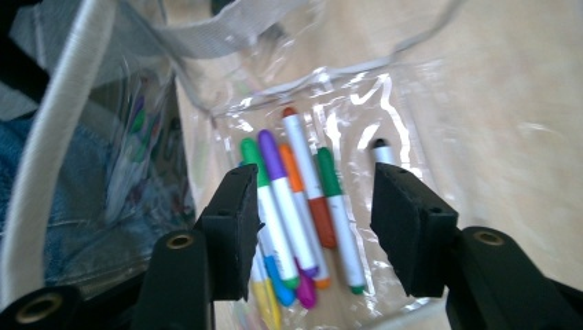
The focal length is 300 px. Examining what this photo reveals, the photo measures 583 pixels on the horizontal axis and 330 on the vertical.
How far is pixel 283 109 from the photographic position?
294mm

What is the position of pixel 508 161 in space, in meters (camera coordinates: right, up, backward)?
(0.218, 0.003, -0.298)

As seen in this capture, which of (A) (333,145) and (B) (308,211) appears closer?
(B) (308,211)

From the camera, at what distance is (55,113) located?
0.083 meters

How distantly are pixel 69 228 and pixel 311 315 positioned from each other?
0.218 metres

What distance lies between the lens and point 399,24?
0.316 meters

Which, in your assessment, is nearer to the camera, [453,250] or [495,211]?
[453,250]

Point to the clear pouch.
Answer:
(96, 83)

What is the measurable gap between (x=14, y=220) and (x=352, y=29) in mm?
314

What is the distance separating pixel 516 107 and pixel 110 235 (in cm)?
41.9

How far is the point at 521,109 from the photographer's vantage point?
306mm

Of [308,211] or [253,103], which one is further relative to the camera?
[253,103]

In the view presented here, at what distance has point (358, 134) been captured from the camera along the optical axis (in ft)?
0.975

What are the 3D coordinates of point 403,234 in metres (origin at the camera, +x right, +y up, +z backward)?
(0.030, -0.019, -0.080)

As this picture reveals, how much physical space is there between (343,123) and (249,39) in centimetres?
17.0

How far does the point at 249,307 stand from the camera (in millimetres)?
269

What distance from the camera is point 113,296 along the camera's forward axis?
0.061 m

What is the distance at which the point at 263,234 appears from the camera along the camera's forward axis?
0.877 feet
